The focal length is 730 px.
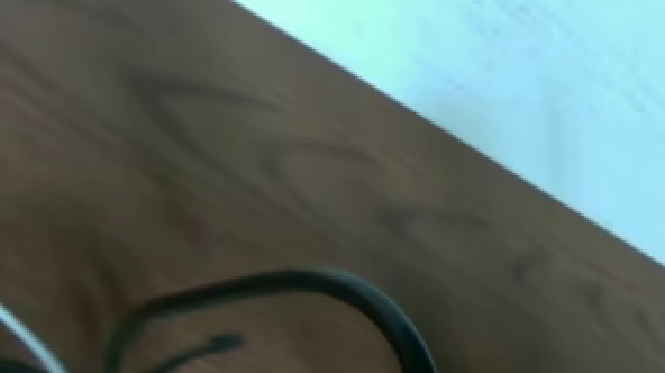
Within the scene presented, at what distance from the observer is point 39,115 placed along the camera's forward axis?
1.483 ft

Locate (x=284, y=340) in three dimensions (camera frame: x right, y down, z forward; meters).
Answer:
(-0.030, 0.100, 0.478)

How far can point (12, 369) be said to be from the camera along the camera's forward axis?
39.4 centimetres

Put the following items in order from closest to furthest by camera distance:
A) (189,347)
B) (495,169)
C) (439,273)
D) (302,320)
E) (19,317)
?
(19,317) < (189,347) < (302,320) < (439,273) < (495,169)

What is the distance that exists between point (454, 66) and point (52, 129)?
285 millimetres

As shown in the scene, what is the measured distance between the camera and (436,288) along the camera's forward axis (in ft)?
1.846

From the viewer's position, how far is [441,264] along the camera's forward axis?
574 mm

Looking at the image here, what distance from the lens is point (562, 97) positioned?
56.5cm

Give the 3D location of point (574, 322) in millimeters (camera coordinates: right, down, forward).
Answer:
(218, 123, 632)

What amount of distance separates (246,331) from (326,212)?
0.364 ft

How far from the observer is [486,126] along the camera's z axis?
614 mm

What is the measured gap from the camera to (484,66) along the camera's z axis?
55.7cm

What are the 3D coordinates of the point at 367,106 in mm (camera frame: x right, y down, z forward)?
(30, -63, 593)

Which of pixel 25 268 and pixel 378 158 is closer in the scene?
pixel 25 268

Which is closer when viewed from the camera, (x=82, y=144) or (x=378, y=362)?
(x=82, y=144)

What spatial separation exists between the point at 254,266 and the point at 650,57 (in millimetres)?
317

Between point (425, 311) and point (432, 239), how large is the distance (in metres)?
0.061

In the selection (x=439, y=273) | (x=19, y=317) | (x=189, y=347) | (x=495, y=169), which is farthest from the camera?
(x=495, y=169)

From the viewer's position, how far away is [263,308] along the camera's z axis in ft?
1.571

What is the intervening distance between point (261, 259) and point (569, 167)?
301mm

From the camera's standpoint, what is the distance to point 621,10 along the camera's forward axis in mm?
482

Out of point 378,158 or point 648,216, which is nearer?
point 378,158

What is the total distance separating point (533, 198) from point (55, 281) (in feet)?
1.372
